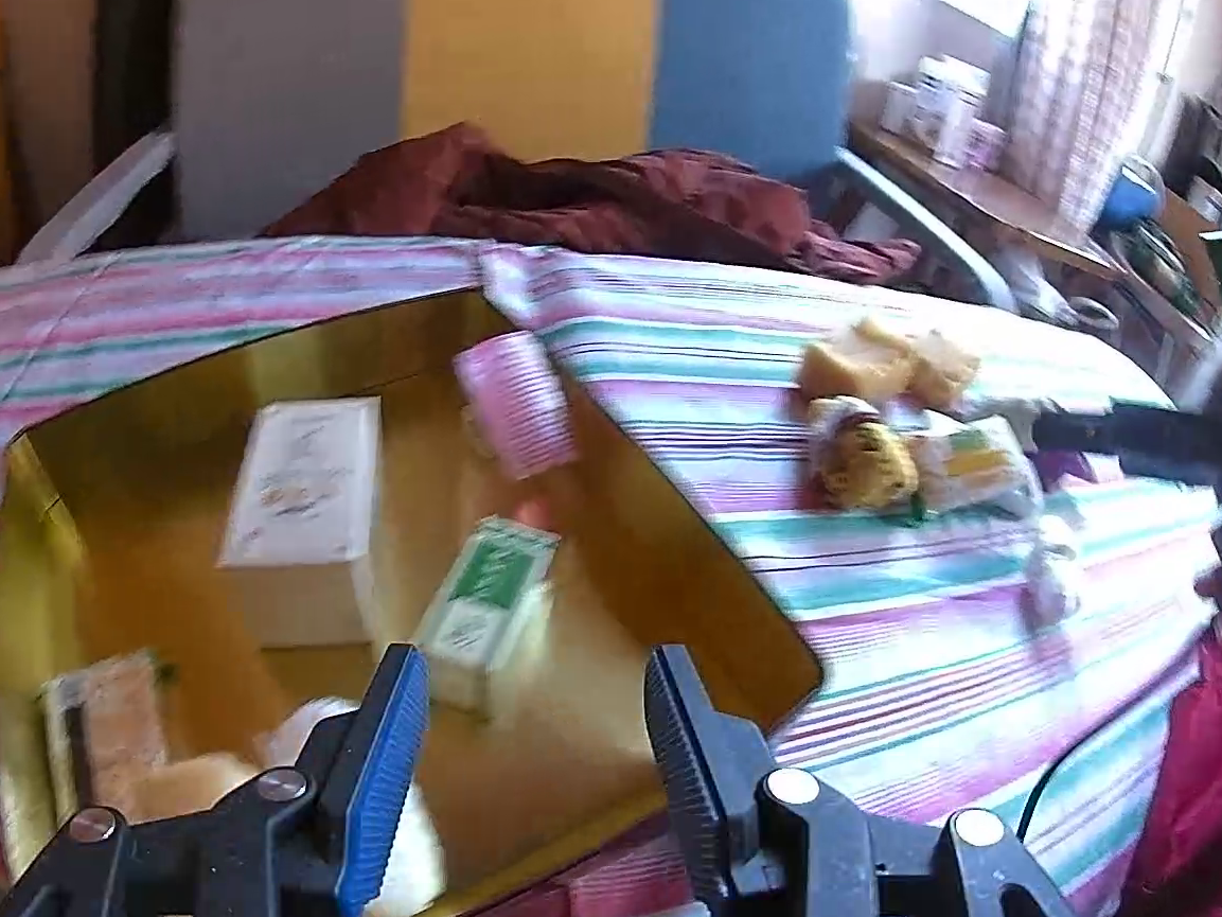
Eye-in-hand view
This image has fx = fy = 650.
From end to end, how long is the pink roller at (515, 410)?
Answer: roughly 0.064 m
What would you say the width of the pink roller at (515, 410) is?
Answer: roughly 0.042 m
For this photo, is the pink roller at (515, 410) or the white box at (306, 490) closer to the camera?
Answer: the white box
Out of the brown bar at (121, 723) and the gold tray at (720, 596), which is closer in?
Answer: the brown bar
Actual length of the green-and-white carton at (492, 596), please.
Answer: roughly 0.076 m
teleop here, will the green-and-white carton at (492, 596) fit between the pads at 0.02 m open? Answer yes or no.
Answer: no
